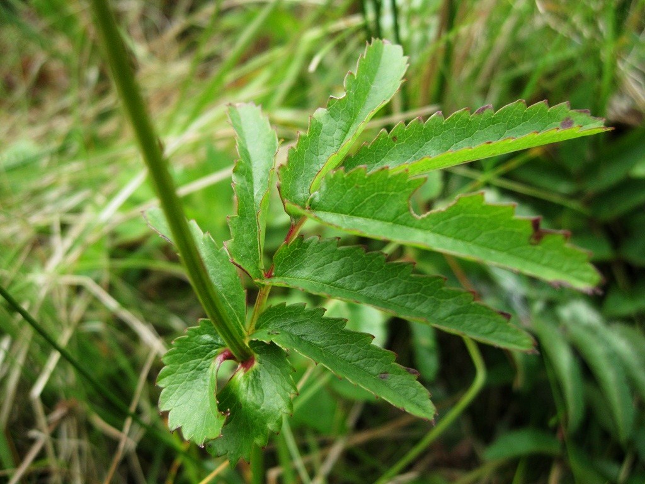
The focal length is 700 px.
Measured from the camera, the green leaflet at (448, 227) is 0.088m away.
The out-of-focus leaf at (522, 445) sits 0.172m from the camera.
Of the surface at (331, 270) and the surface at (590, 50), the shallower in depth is the surface at (331, 270).
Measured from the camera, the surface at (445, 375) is 0.195m away.
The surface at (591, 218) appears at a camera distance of 0.192m.
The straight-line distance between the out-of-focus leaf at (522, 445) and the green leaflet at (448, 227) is 0.104m.
